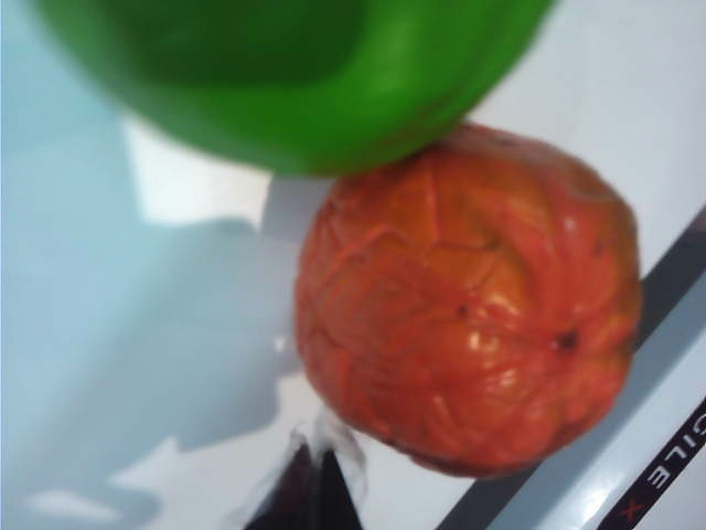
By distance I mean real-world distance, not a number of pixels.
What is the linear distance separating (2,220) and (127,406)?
0.179 feet

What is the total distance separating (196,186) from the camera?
0.12 metres

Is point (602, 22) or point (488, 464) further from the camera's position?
point (602, 22)

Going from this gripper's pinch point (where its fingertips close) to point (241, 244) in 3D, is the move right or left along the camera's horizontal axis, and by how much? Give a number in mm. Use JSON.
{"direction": "left", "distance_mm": 22}

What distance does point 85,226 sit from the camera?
0.372 feet

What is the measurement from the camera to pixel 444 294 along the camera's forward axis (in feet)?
0.27

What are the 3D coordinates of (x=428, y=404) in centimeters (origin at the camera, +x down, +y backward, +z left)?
(2.4, -8.6, -1.1)

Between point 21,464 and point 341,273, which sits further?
point 21,464

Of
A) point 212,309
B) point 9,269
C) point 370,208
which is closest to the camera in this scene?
point 370,208

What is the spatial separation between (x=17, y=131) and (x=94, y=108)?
0.02 meters

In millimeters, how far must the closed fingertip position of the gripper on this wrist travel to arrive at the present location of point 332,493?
14

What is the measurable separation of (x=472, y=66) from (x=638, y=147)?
0.437 ft

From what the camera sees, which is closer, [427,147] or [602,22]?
[427,147]

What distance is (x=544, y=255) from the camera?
8.2 centimetres

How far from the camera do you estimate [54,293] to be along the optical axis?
0.12 metres

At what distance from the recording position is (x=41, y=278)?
113mm

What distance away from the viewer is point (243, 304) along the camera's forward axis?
134 mm

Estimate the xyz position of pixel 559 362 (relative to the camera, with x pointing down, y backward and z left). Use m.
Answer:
(0.016, -0.084, -0.033)

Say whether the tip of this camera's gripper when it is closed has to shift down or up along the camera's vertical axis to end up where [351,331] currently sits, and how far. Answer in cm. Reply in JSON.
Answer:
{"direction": "up", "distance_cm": 2.6}

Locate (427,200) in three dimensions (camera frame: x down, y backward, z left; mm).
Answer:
(-11, -85, -11)

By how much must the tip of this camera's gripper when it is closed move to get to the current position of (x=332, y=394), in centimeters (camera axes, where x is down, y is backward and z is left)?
(-1.3, -0.2, -0.3)

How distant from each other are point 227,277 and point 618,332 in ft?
0.30

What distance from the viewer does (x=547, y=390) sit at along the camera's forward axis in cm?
8.4

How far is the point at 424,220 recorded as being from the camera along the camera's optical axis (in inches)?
3.31

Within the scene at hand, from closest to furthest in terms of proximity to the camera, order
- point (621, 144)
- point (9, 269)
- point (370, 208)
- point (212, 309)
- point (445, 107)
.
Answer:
1. point (445, 107)
2. point (370, 208)
3. point (9, 269)
4. point (212, 309)
5. point (621, 144)

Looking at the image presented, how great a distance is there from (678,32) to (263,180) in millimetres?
141

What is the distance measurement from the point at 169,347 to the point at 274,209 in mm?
45
